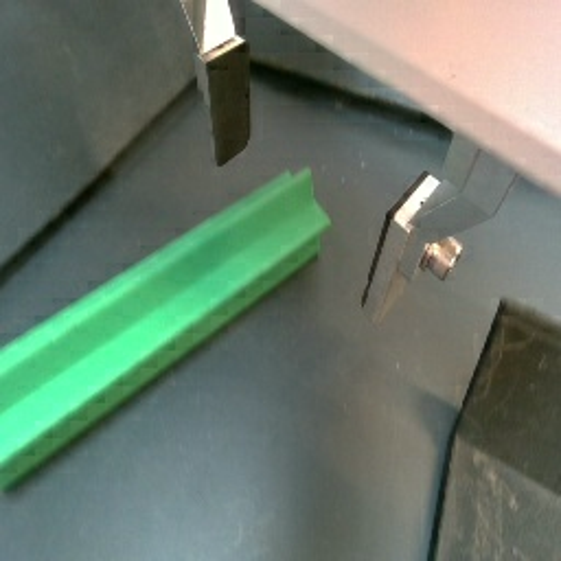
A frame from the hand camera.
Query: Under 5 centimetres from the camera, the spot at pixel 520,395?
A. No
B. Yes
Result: A.
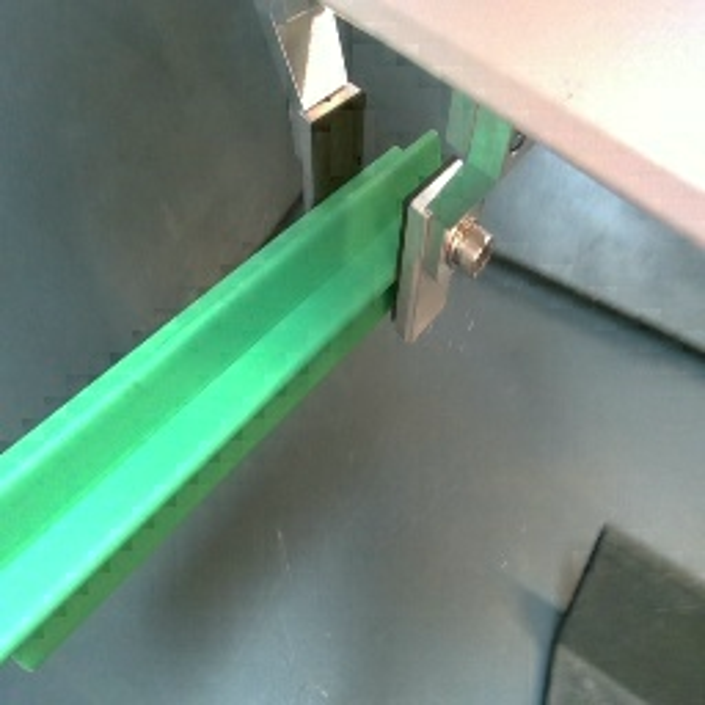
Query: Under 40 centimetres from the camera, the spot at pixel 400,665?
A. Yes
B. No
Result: A.
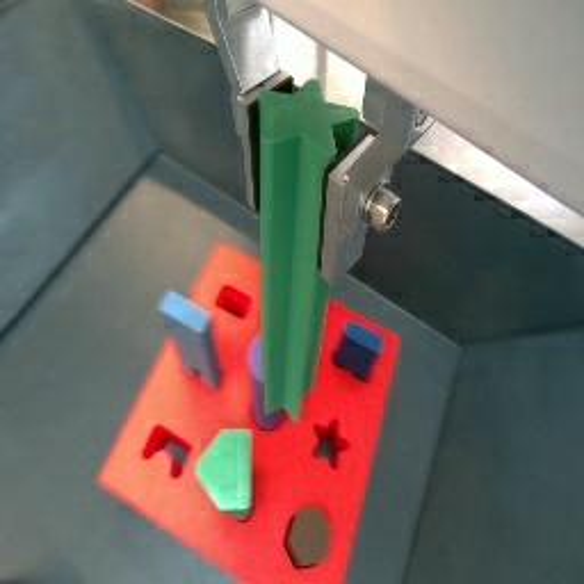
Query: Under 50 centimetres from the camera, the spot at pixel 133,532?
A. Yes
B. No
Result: A.
